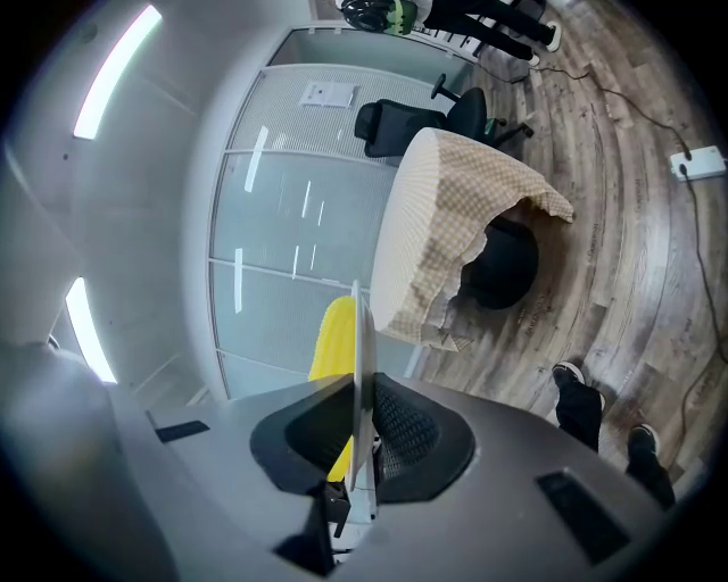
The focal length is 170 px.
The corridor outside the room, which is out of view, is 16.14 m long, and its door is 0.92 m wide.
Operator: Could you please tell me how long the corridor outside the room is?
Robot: The corridor is 16.14 m long.
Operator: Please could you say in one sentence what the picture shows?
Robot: The picture shows a sideways fisheye view from a gripper in an office-like room, with a covered table, dark chairs and parts of people in view.
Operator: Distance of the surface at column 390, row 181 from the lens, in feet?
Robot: ~4.2 ft
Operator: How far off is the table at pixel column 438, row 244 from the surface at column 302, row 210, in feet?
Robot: ~4.2 ft
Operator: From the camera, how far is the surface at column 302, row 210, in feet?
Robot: ~4.3 ft
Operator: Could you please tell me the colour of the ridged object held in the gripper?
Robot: Bright yellow
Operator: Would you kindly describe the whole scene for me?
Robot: This is a fisheye view, turned on its side, of a room with a wood-look floor, bright ceiling lights and a wall of glass panels. A table with a checked cover stands near some dark chairs, and parts of people in dark trousers can be seen. In the foreground, a grey gripper with black parts is beside something yellow.
